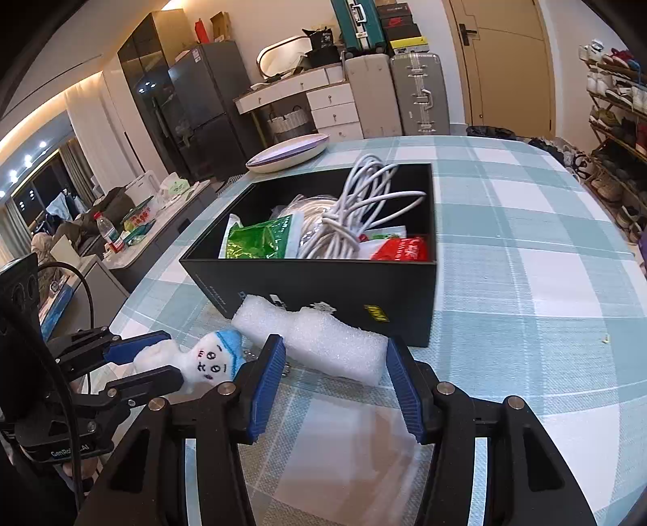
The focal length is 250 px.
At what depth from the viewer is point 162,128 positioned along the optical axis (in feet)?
7.104

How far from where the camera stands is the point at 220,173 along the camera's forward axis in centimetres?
244.4

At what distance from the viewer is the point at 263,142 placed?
7.435ft

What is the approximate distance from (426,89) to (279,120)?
4.253ft

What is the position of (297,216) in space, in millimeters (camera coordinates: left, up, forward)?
(31, 51, 195)

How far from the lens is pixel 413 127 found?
5.330ft

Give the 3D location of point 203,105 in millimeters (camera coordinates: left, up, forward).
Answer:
(1331, 1762, 1787)

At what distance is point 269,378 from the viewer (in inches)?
3.38

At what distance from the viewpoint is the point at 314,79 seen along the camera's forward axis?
5.034 feet

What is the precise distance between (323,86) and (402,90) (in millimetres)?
641

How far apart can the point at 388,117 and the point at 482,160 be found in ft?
5.469

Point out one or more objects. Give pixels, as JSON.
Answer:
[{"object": "foam block", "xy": [319, 336]}]

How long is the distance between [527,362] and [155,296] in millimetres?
444

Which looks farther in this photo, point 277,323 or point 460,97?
point 460,97

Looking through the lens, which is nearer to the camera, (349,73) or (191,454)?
(191,454)

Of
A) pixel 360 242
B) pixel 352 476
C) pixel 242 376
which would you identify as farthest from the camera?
pixel 360 242

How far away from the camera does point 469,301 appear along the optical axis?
0.181 metres

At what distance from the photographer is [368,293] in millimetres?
139
